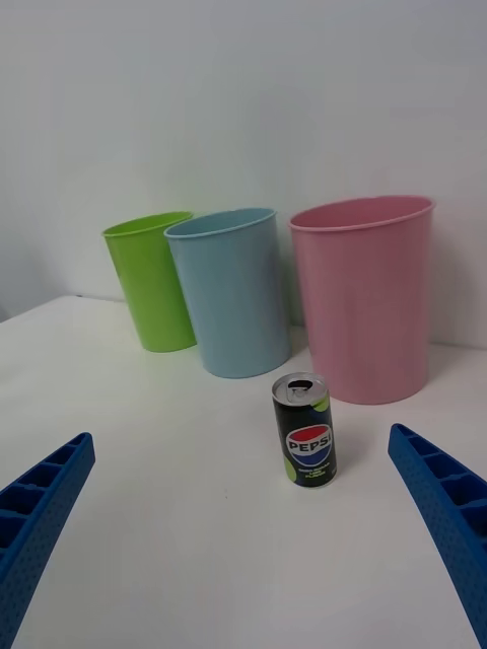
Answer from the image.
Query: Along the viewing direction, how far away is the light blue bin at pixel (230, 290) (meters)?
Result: 0.540 m
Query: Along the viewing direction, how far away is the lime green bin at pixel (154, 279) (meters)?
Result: 0.663 m
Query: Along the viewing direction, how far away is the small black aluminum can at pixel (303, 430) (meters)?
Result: 0.357 m
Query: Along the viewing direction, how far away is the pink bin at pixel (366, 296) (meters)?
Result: 0.426 m
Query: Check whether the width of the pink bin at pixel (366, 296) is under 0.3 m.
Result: Yes
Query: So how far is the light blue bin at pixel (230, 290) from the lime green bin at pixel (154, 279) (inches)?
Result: 7.1 in
